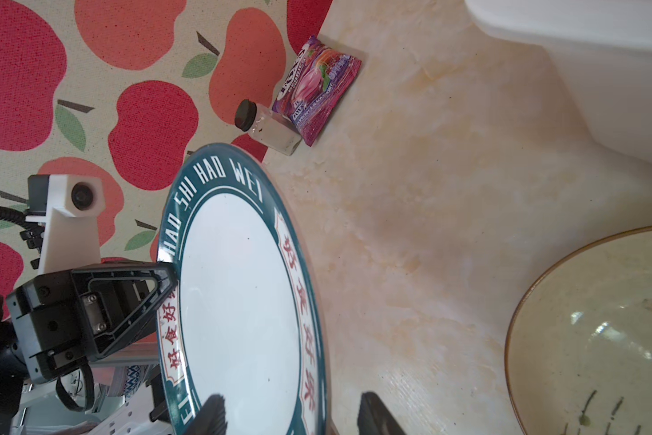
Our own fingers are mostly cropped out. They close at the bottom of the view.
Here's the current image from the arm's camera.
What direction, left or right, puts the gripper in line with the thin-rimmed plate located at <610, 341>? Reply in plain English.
Aligning the TCP with the thin-rimmed plate located at <610, 341> requires a shift to the right.

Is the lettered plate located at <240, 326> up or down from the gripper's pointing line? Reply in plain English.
For pointing at the lettered plate located at <240, 326>, the required vertical shift in the tool frame is down.

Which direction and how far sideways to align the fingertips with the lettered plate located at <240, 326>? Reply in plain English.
For the fingers to line up with the lettered plate located at <240, 326>, the hand should shift 0.027m left.

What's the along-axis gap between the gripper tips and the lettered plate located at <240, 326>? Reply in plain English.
Projected onto the approach axis, the distance from the fingertips to the lettered plate located at <240, 326> comes to 0.066m.

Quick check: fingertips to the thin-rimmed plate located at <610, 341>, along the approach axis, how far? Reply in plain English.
The approach depth from the fingertips to the thin-rimmed plate located at <610, 341> is about 0.092m.

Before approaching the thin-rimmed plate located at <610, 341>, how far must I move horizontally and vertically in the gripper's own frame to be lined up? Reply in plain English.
The sideways and vertical offset from the gripper's axis to the thin-rimmed plate located at <610, 341> is 0.218m right and 0.057m down.

